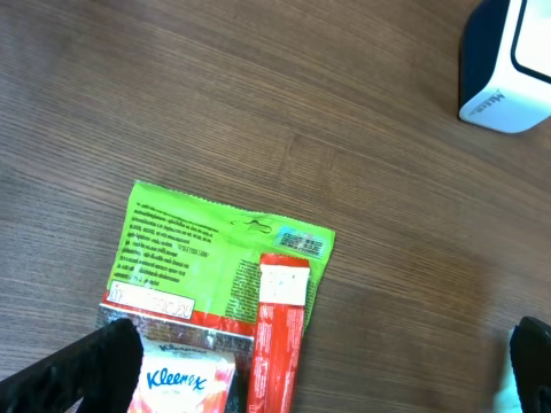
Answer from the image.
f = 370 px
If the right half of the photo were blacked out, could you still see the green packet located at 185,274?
yes

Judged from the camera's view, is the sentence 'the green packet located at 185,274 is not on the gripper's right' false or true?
true

